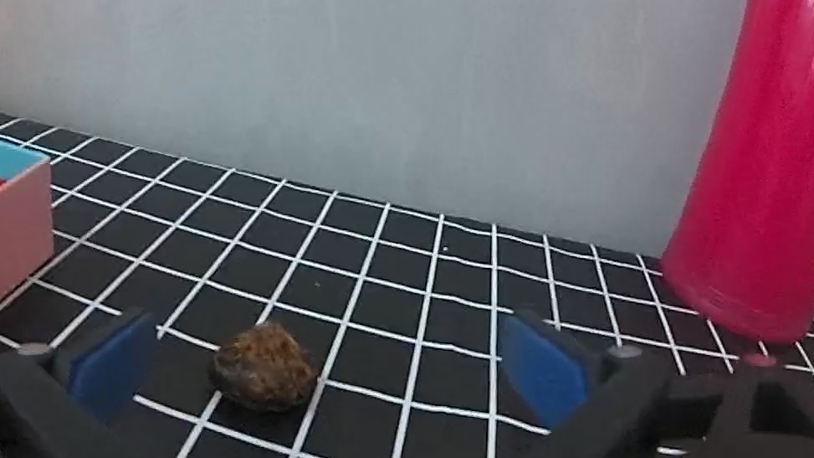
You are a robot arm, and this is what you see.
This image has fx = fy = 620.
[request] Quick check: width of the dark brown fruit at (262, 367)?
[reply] 1.5 inches
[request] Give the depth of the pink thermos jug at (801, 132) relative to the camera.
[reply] 12.3 inches
